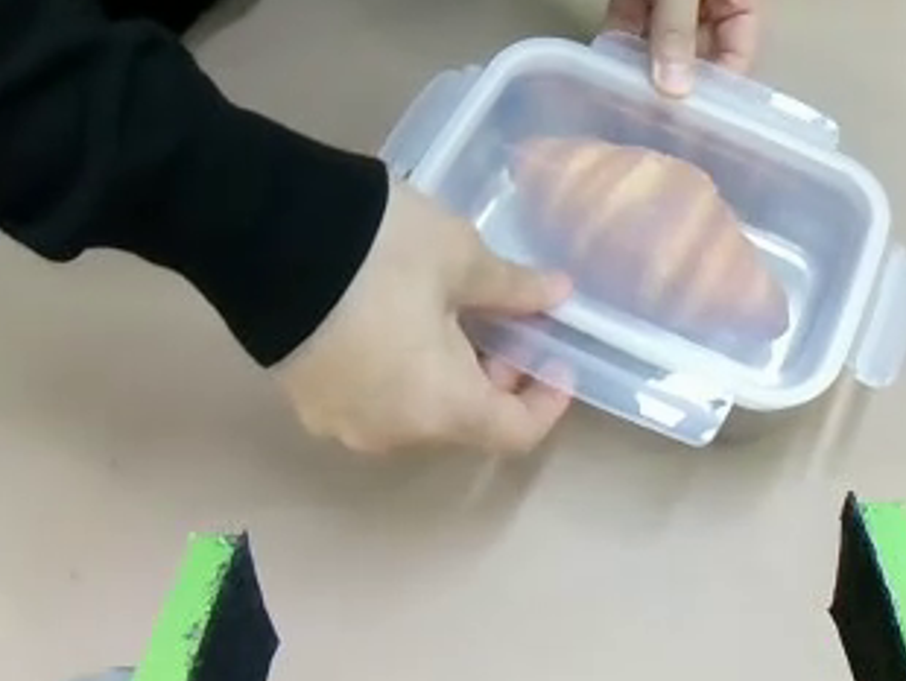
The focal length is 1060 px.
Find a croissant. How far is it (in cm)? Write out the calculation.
Location: (632, 223)
Endpoints: (516, 177), (782, 290)
Span in the image = √((782 - 516)² + (290 - 177)²) = 289 px
Physical span ≈ 13.0 cm
Distance = focal length × physical span / span in the image = 1060 × 13.0 / 289 = 47.7 cm
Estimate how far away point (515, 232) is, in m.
0.486
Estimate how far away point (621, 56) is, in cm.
49.3
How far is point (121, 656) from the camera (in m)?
0.373
